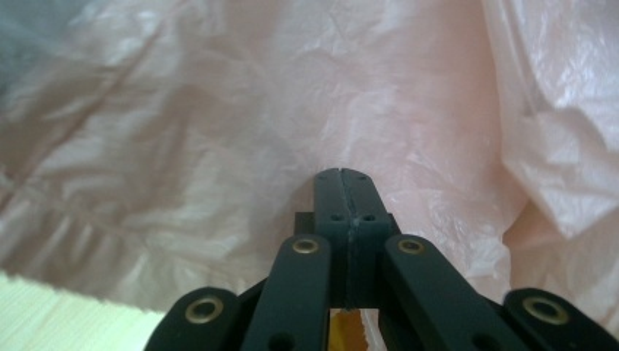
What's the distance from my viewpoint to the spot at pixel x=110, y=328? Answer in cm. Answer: Roughly 35.3 centimeters
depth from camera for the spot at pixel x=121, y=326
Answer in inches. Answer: Roughly 13.9 inches
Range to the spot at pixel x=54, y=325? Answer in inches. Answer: Roughly 14.0 inches
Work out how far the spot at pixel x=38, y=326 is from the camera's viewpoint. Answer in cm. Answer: Roughly 35.4 centimeters
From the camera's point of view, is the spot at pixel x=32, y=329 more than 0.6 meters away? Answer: No
